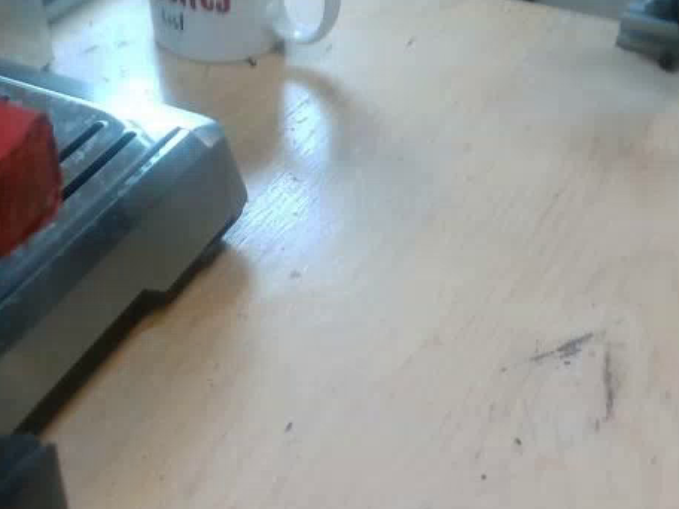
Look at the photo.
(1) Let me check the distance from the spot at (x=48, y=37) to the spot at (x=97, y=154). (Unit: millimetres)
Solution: 197
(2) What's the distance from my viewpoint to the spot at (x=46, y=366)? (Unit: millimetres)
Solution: 308
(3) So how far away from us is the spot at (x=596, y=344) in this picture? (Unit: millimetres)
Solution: 368
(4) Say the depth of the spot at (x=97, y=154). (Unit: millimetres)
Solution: 364
